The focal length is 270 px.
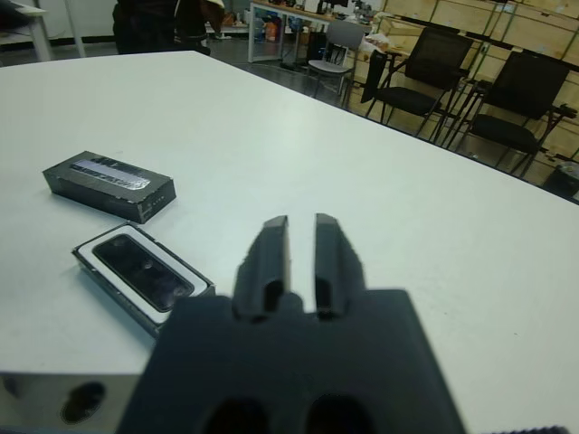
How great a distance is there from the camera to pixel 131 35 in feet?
6.206

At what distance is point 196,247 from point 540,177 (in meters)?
2.824

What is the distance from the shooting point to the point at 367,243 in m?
0.299

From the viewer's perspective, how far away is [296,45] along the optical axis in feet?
11.626

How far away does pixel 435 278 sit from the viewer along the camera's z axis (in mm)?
277

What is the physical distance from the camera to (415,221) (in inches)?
13.53

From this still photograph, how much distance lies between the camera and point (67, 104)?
1.399 feet

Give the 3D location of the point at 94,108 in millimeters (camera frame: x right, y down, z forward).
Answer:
(-332, -202, 432)

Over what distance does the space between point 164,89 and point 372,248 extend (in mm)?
518

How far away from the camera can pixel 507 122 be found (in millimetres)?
2082

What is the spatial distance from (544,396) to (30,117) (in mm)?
677

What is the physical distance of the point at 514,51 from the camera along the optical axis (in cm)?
196.8

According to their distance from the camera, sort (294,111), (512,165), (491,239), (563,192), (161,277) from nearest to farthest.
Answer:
(161,277), (491,239), (294,111), (563,192), (512,165)

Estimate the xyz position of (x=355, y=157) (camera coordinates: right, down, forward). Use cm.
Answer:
(9.6, -12.5, 44.9)

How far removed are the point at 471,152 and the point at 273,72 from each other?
237.6cm

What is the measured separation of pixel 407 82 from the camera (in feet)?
7.433

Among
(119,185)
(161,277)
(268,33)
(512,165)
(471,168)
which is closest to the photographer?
(161,277)

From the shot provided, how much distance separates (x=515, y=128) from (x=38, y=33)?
9.566 ft

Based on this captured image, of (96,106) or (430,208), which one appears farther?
(96,106)

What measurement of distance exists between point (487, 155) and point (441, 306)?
254.9 centimetres

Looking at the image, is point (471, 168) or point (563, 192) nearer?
point (471, 168)

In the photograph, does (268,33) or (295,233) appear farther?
(268,33)

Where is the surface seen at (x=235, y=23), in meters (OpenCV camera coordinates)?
(-0.872, -2.899, 3.691)
